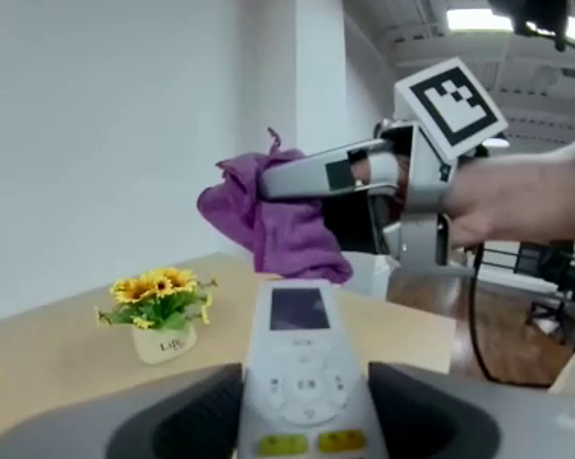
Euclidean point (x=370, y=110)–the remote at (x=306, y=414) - 262 centimeters
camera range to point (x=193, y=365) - 34 centimeters
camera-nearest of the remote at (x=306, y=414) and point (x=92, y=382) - The remote at (x=306, y=414)
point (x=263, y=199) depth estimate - 18 centimeters
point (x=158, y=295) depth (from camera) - 34 centimeters
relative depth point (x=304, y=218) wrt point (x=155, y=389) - 10 centimeters
